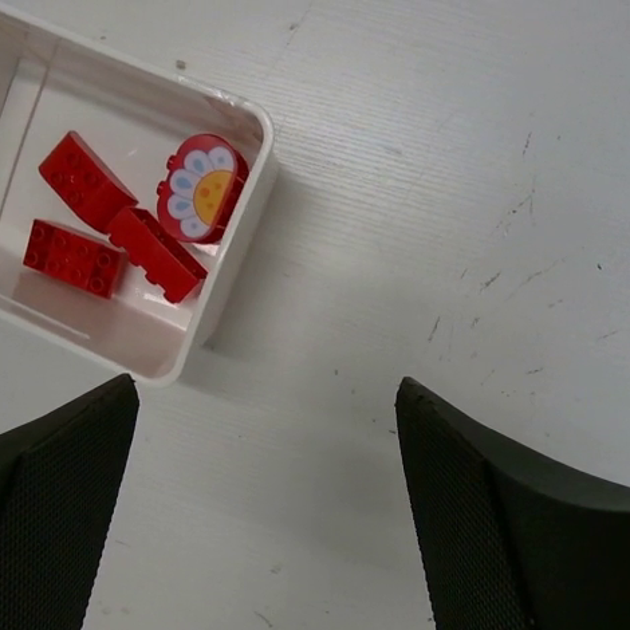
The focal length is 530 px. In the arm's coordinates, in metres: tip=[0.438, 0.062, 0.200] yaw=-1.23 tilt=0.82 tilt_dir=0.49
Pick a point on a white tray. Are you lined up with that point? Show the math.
White tray: at (11, 81)
Spot straight below the gripper: (325, 333)
Gap right in the image: about -0.205 m
Gap up in the image: about 0.163 m
Image right, in the arm's axes = (cos(yaw), sin(yaw)) = (cos(-1.23), sin(-1.23)) = (0.334, -0.942)
Image up, in the arm's axes = (-sin(yaw), cos(yaw)) = (0.942, 0.334)
Move = gap right * image right + gap up * image up = -0.205 * (0.334, -0.942) + 0.163 * (0.942, 0.334) = (0.085, 0.248) m
Target = tip + move = (0.438, 0.062) + (0.085, 0.248) = (0.523, 0.310) m
Distance to move = sqrt(0.085^2 + 0.248^2) = 0.262 m
Lined up (within 0.02 m)? 0.262 >= 0.02, so no
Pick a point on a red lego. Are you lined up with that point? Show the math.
Red lego: at (74, 170)
Spot straight below the gripper: (325, 333)
Gap right in the image: about -0.155 m
Gap up in the image: about 0.101 m
Image right, in the arm's axes = (cos(yaw), sin(yaw)) = (cos(-1.23), sin(-1.23)) = (0.334, -0.942)
Image up, in the arm's axes = (-sin(yaw), cos(yaw)) = (0.942, 0.334)
Move = gap right * image right + gap up * image up = -0.155 * (0.334, -0.942) + 0.101 * (0.942, 0.334) = (0.043, 0.180) m
Target = tip + move = (0.438, 0.062) + (0.043, 0.180) = (0.481, 0.242) m
Distance to move = sqrt(0.043^2 + 0.180^2) = 0.185 m
Lined up (within 0.02 m)? 0.185 >= 0.02, so no
